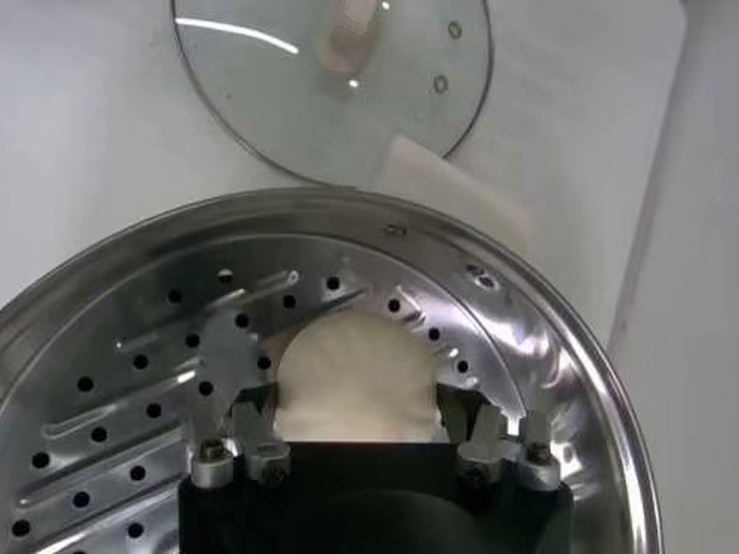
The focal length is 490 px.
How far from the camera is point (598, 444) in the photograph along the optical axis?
247mm

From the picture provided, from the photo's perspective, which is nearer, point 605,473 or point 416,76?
point 605,473

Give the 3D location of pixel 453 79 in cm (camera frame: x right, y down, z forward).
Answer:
(7.5, -17.8, 45.0)

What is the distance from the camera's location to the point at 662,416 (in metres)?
0.43

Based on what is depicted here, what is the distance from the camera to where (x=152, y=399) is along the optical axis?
23.1 cm

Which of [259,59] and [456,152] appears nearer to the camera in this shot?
[259,59]

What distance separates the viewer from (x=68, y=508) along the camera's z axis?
0.726ft

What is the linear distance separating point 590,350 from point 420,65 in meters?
0.30

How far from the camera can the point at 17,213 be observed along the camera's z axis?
32.6 centimetres

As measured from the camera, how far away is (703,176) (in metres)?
0.48

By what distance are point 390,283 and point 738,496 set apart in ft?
1.02

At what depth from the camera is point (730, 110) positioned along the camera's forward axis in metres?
0.48

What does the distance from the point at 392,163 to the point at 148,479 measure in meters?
0.30

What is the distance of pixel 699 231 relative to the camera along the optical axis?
1.526 feet

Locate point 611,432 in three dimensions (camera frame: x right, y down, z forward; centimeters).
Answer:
(11.6, 7.5, 24.4)

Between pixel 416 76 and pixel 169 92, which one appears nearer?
pixel 169 92

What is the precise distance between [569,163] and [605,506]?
339 millimetres
